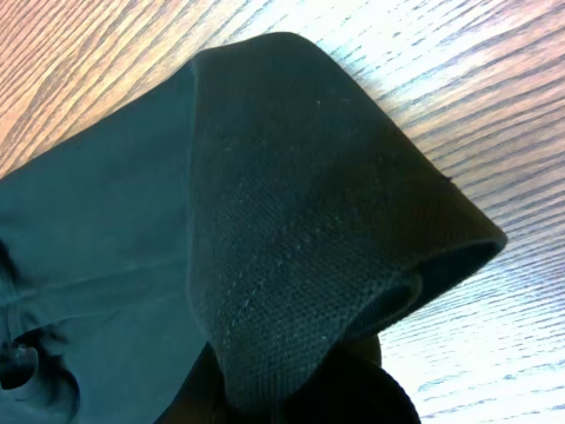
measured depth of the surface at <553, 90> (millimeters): 179
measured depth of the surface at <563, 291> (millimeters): 199
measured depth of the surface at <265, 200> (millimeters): 94
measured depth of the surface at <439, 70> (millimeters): 188
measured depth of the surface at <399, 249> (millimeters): 78
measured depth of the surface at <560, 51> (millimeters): 174
